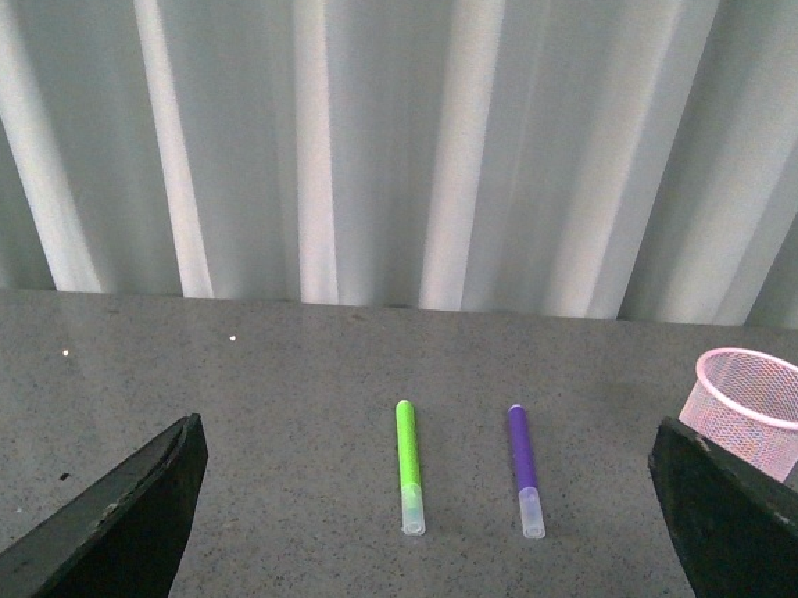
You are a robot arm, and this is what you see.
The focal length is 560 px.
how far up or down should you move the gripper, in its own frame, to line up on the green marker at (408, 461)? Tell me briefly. Go 9.8 inches down.
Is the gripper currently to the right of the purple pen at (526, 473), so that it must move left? no
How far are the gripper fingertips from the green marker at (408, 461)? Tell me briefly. The fingertips are 14.0 inches from the green marker at (408, 461).
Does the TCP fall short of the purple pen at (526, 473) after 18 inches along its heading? no
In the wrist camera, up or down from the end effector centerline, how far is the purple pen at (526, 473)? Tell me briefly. 9.9 inches down.
